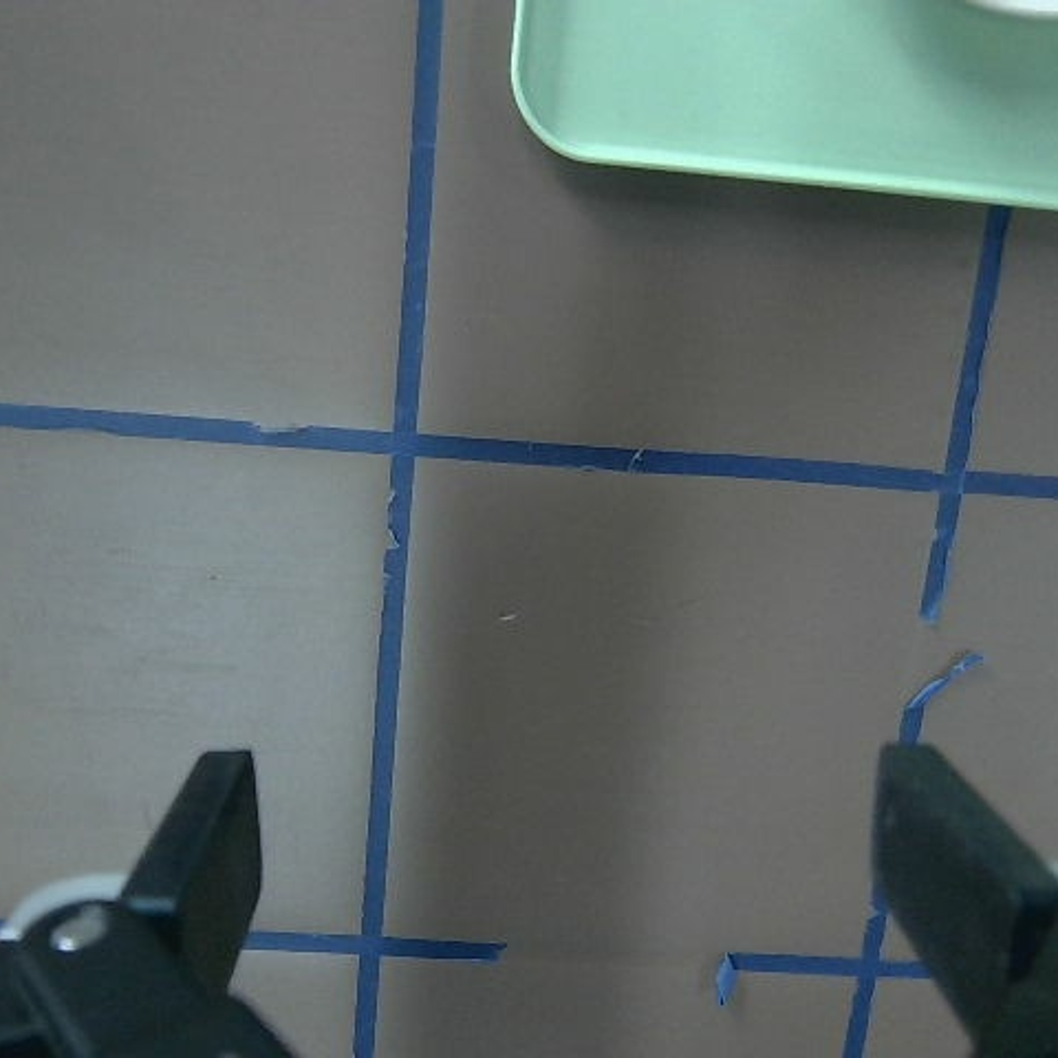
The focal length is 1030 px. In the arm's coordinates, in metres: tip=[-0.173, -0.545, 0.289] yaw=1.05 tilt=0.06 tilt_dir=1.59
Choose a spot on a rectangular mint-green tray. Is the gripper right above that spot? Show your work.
Rectangular mint-green tray: pixel (909, 98)
Where the gripper would land: (495, 501)
Gap right in the picture ≈ 0.167 m
Gap up in the picture ≈ 0.161 m
Picture right, in the arm's axes = (cos(yaw), sin(yaw)) = (cos(1.05), sin(1.05)) = (0.498, 0.867)
Picture up, in the arm's axes = (-sin(yaw), cos(yaw)) = (-0.867, 0.498)
Move = gap right × picture right + gap up × picture up = 0.167 × (0.498, 0.867) + 0.161 × (-0.867, 0.498) = (-0.056, 0.225) m
New position = tip + move = (-0.173, -0.545) + (-0.056, 0.225) = (-0.229, -0.320) m
Distance to move = √((-0.056)² + 0.225²) = 0.232 m
Lined up (within 0.02 m)? 0.232 ≥ 0.02, so no
